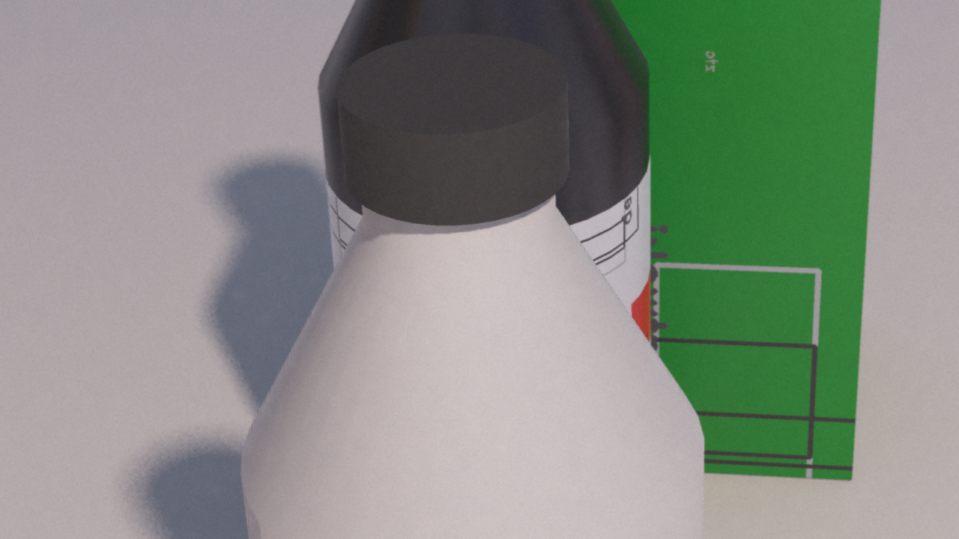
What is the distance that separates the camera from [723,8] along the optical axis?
44.6cm

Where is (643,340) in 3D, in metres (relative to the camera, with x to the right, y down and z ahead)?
(0.023, 0.010, 0.292)

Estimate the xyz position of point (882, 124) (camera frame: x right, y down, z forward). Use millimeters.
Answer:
(130, -47, 667)

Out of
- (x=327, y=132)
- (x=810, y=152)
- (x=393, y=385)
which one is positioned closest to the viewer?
(x=393, y=385)

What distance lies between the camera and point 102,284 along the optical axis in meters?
0.602

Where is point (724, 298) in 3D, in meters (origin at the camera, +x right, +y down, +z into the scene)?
(0.057, 0.007, 0.484)

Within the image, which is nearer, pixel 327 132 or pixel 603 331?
pixel 603 331

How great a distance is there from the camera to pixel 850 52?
447 millimetres

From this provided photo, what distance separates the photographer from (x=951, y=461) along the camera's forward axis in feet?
1.677

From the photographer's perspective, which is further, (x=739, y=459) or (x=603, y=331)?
(x=739, y=459)

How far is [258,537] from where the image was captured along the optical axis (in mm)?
290

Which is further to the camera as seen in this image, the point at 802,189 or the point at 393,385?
the point at 802,189

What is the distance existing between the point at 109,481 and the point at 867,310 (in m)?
0.211

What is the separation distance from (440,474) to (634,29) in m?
0.202

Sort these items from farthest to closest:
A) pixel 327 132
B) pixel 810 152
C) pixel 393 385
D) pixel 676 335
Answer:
pixel 676 335 > pixel 810 152 > pixel 327 132 > pixel 393 385

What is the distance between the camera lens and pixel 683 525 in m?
0.286

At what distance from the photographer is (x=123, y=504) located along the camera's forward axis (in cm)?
51.1

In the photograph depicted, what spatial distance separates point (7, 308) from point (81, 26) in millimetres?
197

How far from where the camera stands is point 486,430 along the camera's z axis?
0.269 metres

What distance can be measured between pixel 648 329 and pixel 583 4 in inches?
3.03

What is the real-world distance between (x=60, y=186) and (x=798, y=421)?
0.269m

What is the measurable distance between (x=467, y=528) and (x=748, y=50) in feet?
0.679

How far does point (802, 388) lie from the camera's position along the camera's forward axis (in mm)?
494
